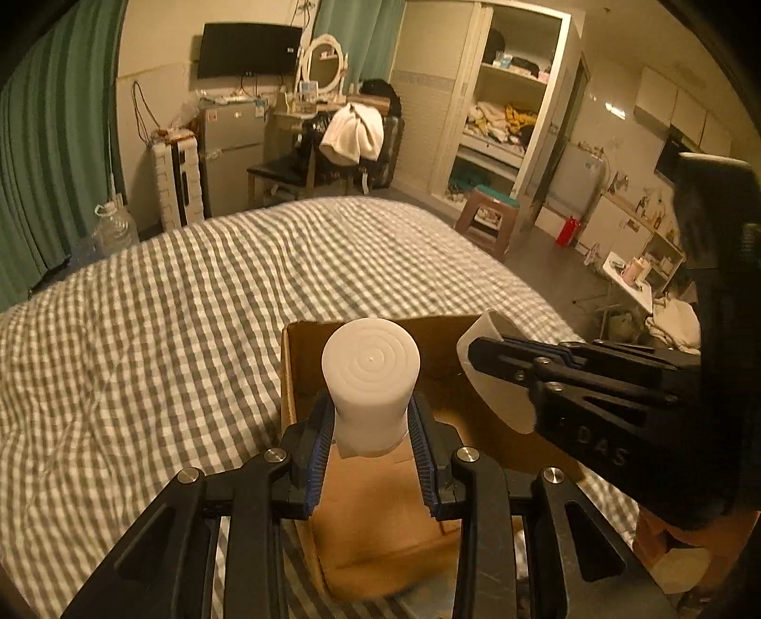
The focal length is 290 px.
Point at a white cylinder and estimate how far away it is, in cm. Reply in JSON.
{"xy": [371, 360], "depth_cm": 9.1}
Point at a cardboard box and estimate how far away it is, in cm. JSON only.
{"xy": [371, 540], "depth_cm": 20.6}
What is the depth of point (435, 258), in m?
0.513
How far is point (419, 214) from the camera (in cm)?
67.4
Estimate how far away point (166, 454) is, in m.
0.200
